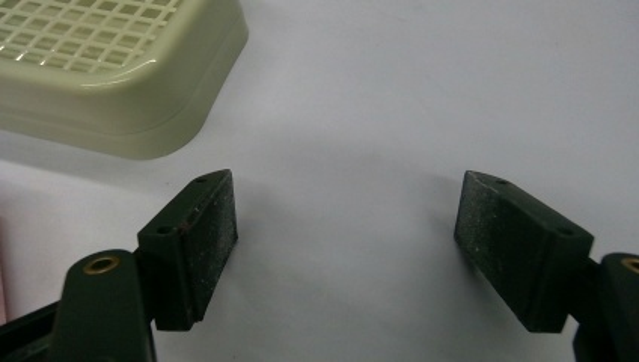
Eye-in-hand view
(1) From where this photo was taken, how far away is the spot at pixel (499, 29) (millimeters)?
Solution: 151 mm
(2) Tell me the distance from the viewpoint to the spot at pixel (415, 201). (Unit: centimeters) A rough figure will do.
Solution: 11 cm
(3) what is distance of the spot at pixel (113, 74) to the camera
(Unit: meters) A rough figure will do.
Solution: 0.09 m
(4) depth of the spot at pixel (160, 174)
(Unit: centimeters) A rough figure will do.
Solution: 11 cm
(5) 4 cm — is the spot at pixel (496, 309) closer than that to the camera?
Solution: No
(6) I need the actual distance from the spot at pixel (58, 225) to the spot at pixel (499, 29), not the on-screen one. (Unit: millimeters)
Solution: 193 mm
